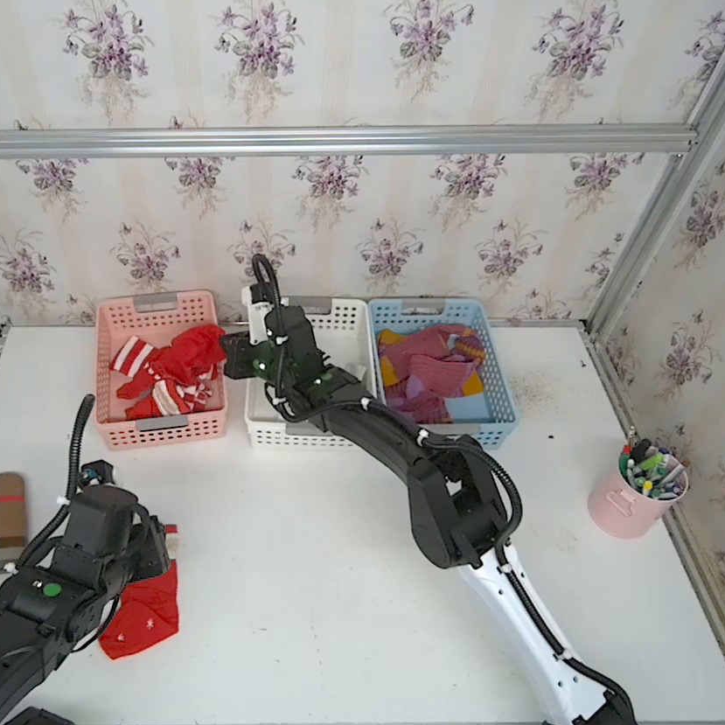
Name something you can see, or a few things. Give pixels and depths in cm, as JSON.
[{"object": "pink pen cup", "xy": [628, 499], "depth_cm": 88.0}]
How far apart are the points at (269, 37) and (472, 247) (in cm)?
50.7
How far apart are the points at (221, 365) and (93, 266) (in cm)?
36.2
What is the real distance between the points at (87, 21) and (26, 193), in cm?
29.6
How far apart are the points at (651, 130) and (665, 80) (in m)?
0.069
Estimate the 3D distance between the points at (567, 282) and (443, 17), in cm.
54.6
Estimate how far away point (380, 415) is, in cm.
77.1
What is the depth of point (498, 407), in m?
1.052
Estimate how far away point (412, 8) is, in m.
0.869
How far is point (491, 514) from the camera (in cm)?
69.9
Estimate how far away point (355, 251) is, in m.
1.155
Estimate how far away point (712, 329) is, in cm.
97.8
